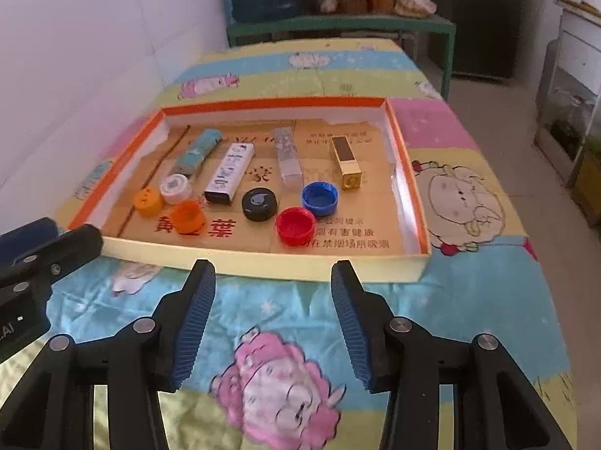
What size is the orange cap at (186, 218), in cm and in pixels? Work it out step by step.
Real span ≈ 2.9 cm
Opposite edges: (173, 225), (202, 210)
Apparent span = sqrt((202 - 173)^2 + (225 - 210)^2) = 33 px
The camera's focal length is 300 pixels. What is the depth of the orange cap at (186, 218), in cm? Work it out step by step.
Depth = focal length * real span / apparent span = 300 * 2.9 / 33 = 26.4 cm
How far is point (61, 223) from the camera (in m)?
0.28
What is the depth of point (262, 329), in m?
0.18
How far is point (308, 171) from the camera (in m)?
0.29
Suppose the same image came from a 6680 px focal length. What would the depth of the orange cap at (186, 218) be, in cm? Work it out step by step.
Depth = focal length * real span / apparent span = 6680 * 2.9 / 33 = 587.0 cm
